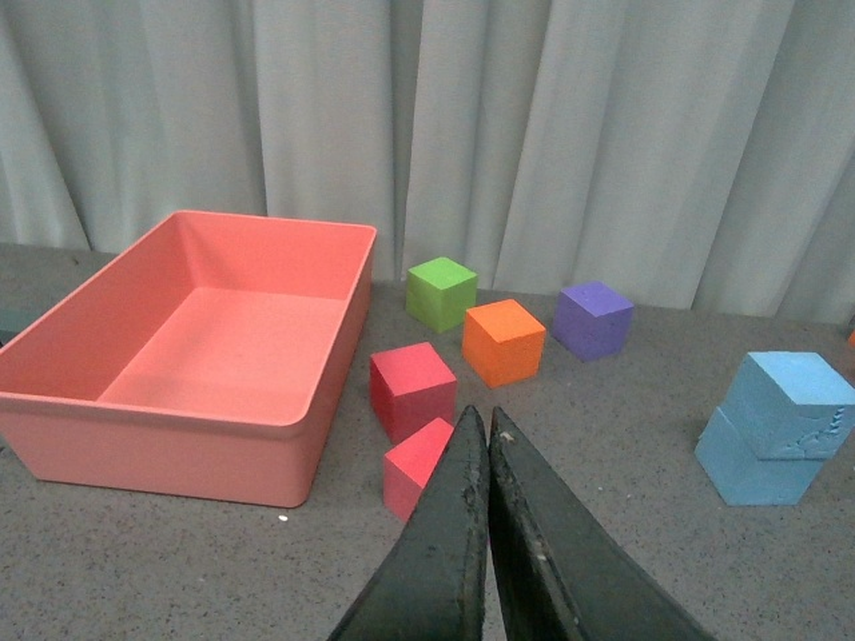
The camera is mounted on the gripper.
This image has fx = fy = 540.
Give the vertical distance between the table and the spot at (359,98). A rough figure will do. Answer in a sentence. It's 9 inches up.
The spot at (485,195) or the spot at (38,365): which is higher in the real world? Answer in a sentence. The spot at (485,195) is higher.
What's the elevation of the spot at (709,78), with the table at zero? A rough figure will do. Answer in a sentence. Its height is 11 inches.
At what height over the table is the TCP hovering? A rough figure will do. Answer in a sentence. The drop is 11 inches.
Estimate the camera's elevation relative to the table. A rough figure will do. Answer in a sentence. It's 14 inches up.
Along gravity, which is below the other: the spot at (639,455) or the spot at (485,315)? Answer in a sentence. It's the spot at (639,455).
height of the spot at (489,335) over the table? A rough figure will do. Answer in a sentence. It's 2 inches up.
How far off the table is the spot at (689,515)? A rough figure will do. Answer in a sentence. It's 0 inches up.
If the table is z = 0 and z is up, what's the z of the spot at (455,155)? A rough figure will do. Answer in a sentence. It's 7 inches up.
